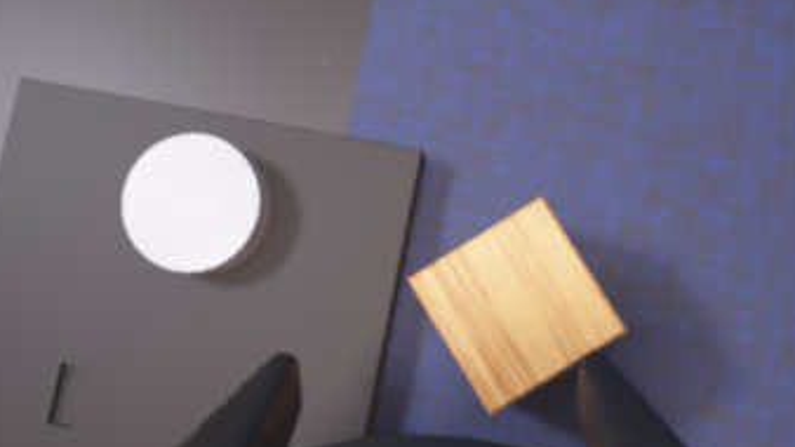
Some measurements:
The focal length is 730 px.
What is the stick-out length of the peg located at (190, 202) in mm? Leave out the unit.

15

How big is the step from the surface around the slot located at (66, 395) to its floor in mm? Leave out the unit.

3

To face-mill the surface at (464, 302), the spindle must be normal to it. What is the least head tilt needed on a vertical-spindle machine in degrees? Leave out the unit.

0

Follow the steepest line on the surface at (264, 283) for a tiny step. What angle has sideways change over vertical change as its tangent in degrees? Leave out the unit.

90

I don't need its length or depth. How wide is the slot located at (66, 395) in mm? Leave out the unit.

10

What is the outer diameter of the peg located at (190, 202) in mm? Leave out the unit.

51

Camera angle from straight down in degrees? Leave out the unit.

11

